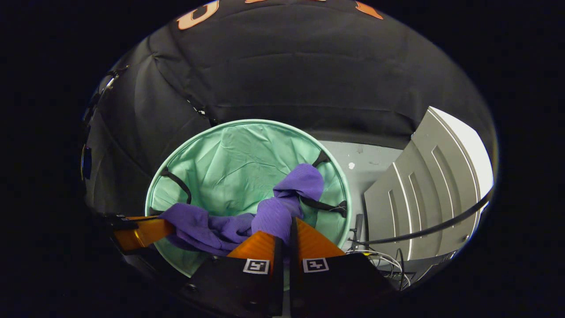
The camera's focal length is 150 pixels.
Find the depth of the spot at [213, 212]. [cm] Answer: 41.1 cm
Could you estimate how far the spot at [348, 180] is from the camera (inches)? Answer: 28.3 in
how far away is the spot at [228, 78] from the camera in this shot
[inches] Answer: 23.9 in
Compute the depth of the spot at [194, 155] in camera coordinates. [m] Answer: 0.308 m
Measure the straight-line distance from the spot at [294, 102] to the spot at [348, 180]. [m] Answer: 0.573 m
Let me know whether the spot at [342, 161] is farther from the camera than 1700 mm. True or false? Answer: false
